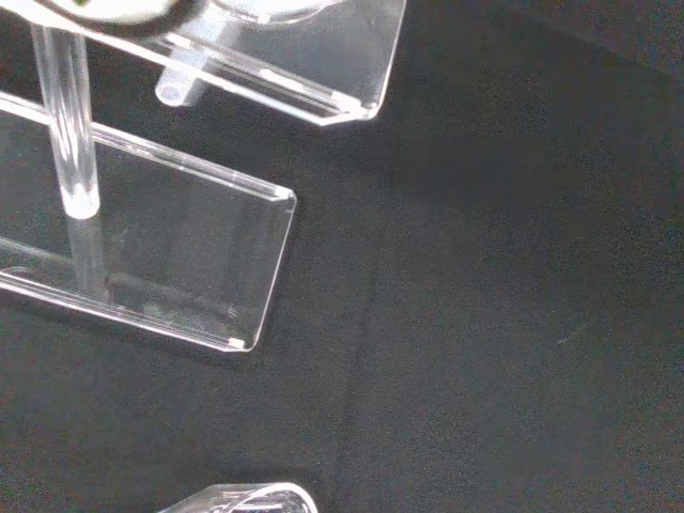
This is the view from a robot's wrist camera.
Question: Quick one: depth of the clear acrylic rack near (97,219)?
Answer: 32.8 cm.

